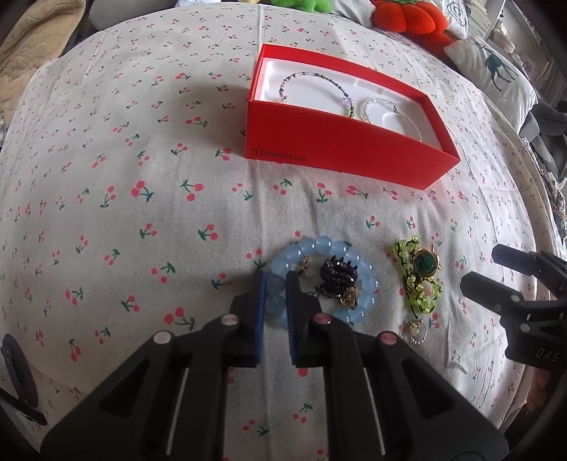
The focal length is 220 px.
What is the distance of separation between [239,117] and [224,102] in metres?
0.03

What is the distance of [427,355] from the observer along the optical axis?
0.11 m

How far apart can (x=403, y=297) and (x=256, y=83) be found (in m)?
0.18

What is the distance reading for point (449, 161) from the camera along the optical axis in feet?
0.43

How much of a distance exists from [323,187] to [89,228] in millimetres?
173

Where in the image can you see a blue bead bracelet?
(368,283)

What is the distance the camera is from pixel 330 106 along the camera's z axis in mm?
148

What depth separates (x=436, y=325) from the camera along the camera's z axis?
0.12 metres

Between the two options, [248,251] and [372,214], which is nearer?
[248,251]

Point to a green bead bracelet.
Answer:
(421, 301)

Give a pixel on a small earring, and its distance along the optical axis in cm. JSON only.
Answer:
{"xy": [416, 327], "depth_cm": 12.0}

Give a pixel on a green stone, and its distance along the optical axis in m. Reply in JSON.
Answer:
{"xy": [425, 264], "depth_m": 0.131}

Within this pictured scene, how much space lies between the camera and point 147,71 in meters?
0.18

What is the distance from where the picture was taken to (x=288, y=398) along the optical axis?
0.308ft

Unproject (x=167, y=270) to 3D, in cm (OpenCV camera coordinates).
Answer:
(-6.2, 2.7, 11.4)

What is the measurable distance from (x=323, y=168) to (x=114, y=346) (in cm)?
19.3

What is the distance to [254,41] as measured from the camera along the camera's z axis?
0.23 m

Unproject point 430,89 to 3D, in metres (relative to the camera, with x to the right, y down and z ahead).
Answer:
(0.301, -0.258, 0.279)

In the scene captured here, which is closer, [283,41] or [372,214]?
[372,214]

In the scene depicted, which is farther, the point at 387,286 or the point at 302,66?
the point at 302,66

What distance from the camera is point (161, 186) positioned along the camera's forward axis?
5.17 inches
